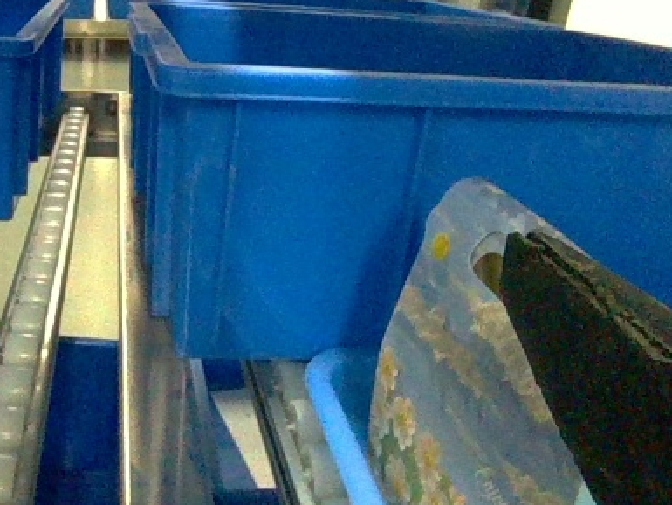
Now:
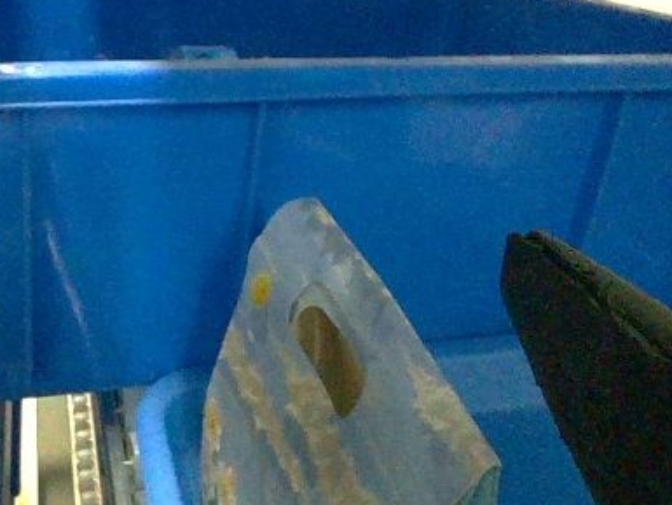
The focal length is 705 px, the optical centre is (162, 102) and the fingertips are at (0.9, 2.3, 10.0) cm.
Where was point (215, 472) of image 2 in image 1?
[390, 409]
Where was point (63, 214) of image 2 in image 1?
[260, 192]
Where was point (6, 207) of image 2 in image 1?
[213, 182]
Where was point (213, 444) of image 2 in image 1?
[388, 385]
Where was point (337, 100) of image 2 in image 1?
[491, 112]
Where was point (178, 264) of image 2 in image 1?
[347, 247]
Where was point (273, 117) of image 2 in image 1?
[436, 123]
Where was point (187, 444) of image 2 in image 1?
[352, 401]
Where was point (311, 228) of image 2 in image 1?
[485, 196]
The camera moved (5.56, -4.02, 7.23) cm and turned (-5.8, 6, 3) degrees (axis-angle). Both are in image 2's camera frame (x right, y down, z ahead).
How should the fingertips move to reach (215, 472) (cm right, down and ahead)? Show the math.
In image 1: (390, 409)
Lens distortion: small
Without the rotation = (390, 409) rotated by (5.8, -6, -3) degrees = (317, 311)
Shift in y = 311 - 472 = -161 px
Pixels from centre = 311 - 102 = 209 px
Depth = (focal length × move down - pixels from centre × move ahead) / shift = (705 × (-4.02) - 209 × 7.23) / (-161) = (-2834.1 - 1511.07) / (-161) = -4345.17 / (-161) = 27.0 cm
Right of the camera ≈ 2.0 cm
Down from the camera ≈ 14.4 cm
Offset = (right, down, depth) - fingertips = (2.0, 14.4, 27.0) - (0.9, 2.3, 10.0) = (1.1, 12.1, 17.0) cm
Would closing now pinch that exact spot? no
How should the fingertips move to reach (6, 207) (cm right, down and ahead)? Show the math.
In image 1: (213, 182)
Lens distortion: small
Without the rotation = (213, 182) rotated by (5.8, -6, -3) degrees = (141, 109)
Shift in x = 141 - 6 = 135 px
Pixels from centre = 141 - 162 = -21 px
Depth = (focal length × move right - pixels from centre × move ahead) / shift = (705 × 5.56 - (-21) × 7.23) / 135 = (3919.8 - (-151.83)) / 135 = 4071.63 / 135 = 30.2 cm
Right of the camera = (x - centre x) × depth / focal length = (6 - 162) × 30.2 / 705 = -6.7 cm
Down from the camera = (y - centre y) × depth / focal length = (207 - 102) × 30.2 / 705 = 4.5 cm
Offset = (right, down, depth) - fingertips = (-6.7, 4.5, 30.2) - (0.9, 2.3, 10.0) = (-7.6, 2.2, 20.2) cm
Would closing now pinch that exact spot? no
